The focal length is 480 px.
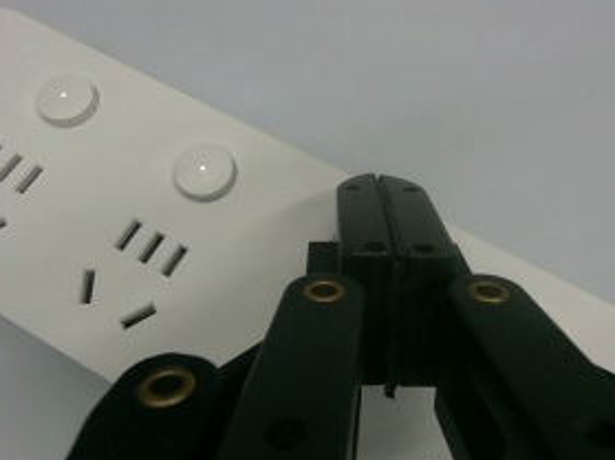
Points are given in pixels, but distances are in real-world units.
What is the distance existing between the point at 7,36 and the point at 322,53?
0.096 m

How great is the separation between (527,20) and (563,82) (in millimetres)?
30

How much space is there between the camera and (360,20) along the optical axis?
7.11 inches

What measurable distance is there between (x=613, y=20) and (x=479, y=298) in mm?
165

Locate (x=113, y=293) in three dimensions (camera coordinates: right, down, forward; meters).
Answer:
(-0.043, 0.014, 0.109)

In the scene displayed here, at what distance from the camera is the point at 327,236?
0.111 meters

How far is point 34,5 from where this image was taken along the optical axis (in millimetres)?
189

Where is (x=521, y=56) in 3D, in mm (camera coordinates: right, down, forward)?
(79, -64, 171)

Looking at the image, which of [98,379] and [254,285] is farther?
[98,379]

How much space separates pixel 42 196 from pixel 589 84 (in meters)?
0.176

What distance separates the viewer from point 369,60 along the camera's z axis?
0.173 metres

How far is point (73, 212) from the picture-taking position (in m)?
0.116

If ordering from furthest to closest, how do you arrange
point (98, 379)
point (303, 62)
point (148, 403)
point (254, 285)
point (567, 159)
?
point (303, 62)
point (567, 159)
point (98, 379)
point (254, 285)
point (148, 403)

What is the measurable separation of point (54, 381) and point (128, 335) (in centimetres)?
4.4

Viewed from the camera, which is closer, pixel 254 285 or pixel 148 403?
pixel 148 403

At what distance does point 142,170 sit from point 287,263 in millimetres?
43

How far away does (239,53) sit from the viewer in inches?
6.94

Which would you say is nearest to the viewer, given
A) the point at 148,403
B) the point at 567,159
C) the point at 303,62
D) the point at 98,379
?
the point at 148,403

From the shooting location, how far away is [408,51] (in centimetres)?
17.4

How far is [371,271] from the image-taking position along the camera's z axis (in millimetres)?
81

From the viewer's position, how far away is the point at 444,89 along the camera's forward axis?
0.167 m

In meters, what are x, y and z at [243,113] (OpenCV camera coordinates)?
(-0.021, -0.040, 0.166)

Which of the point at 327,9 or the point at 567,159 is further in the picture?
the point at 327,9
